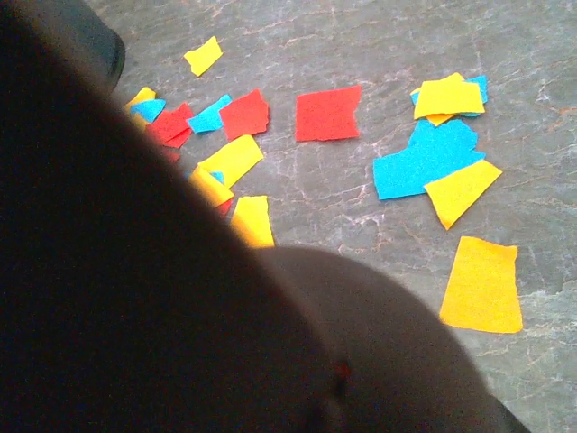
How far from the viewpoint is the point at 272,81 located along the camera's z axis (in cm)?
39.2

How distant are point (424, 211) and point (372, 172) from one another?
0.185 feet

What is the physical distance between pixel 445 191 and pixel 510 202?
4.7cm

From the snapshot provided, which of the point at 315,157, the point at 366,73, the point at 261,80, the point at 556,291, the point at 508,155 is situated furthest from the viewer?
the point at 261,80

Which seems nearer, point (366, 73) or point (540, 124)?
point (540, 124)

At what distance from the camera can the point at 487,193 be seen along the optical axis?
27.6cm

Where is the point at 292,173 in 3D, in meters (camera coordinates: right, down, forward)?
(0.000, -0.038, 0.335)

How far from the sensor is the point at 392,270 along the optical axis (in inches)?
10.77

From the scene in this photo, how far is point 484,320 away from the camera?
242 mm

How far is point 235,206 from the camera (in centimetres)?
33.9

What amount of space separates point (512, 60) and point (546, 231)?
0.166 metres

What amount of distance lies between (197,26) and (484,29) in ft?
1.150

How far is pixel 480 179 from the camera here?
281 mm

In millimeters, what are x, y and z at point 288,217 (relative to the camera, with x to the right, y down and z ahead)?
(-4, 4, 317)

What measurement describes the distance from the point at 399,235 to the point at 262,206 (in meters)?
0.126

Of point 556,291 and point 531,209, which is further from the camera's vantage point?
point 531,209

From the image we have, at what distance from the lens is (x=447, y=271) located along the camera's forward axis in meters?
0.262

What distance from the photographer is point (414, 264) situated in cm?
27.0

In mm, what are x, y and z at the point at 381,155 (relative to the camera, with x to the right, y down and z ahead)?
(81, -52, 317)

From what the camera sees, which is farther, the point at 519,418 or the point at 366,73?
the point at 366,73

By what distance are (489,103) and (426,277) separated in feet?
0.550

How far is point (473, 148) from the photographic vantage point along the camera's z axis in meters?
0.294

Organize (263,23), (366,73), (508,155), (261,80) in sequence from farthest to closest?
(263,23), (261,80), (366,73), (508,155)
